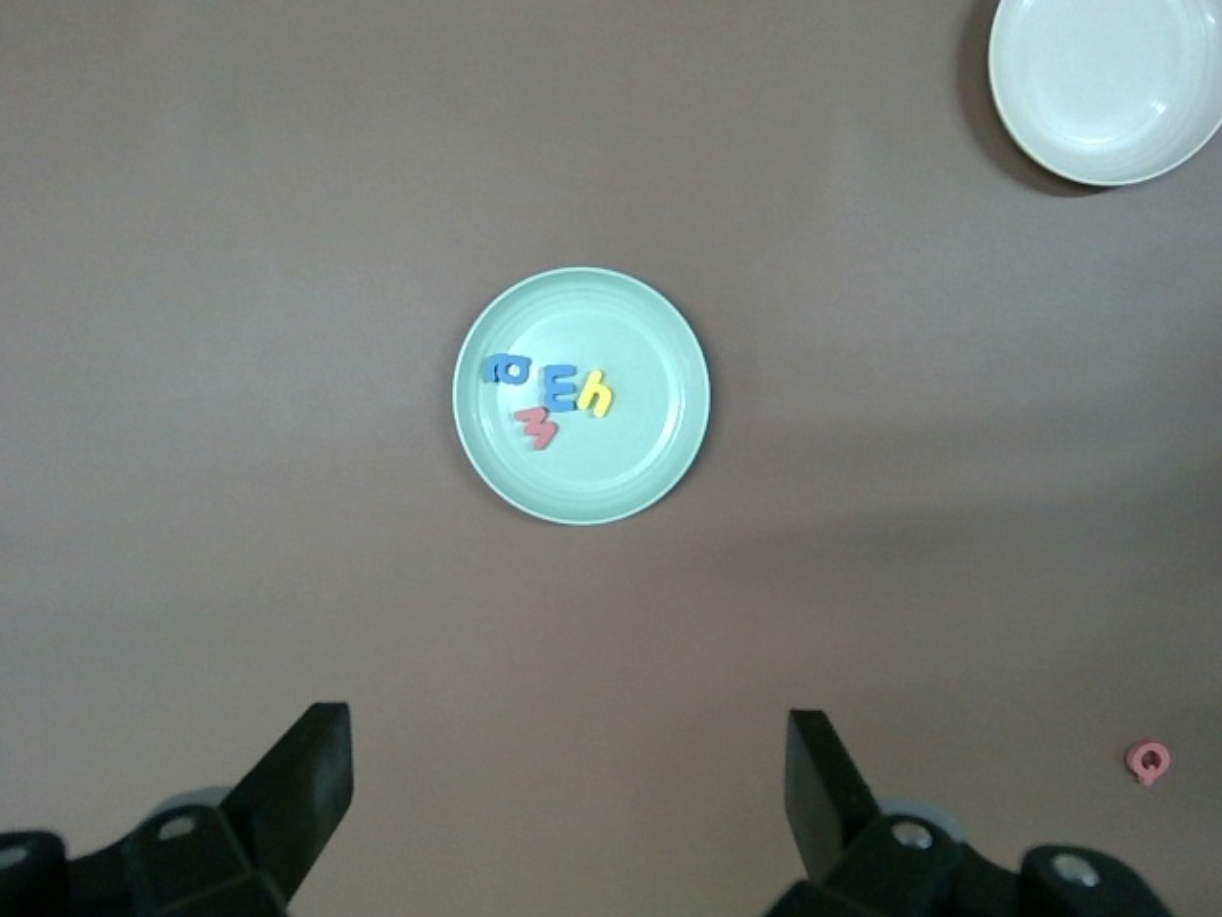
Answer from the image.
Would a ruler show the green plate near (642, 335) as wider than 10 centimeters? Yes
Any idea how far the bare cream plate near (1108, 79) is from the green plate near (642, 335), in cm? Roughly 42.2 centimeters
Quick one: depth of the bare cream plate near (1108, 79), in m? Roughly 0.583 meters
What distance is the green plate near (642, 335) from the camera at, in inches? Roughly 23.2 inches
